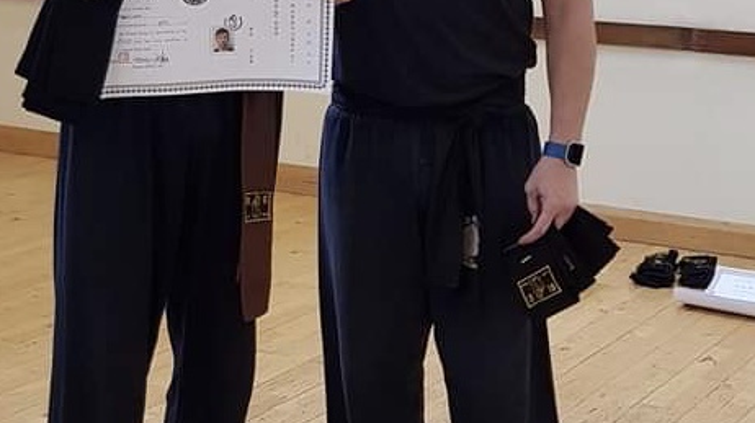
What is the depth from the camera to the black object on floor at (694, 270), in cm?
423.8
